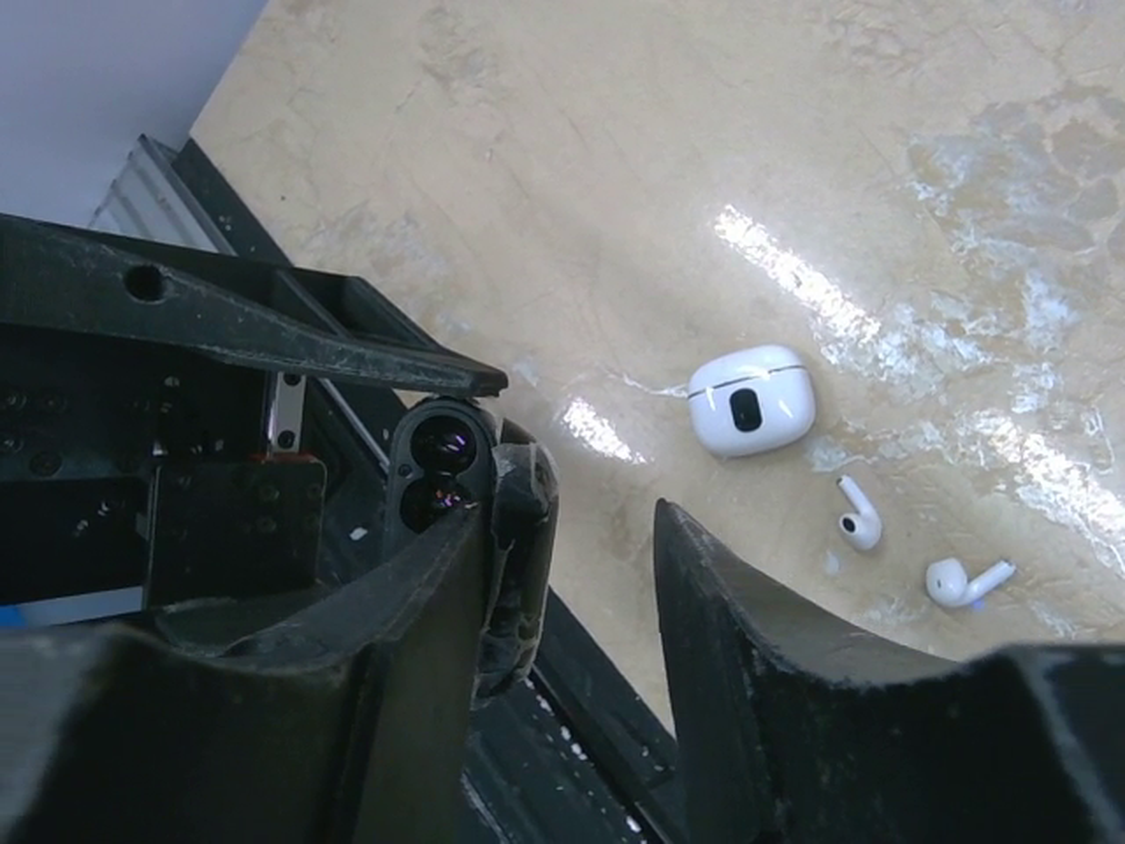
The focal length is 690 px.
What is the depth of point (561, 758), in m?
0.34
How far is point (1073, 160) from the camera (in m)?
0.27
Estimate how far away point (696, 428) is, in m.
0.31
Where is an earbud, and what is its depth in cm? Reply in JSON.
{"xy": [951, 588], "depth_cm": 26.0}
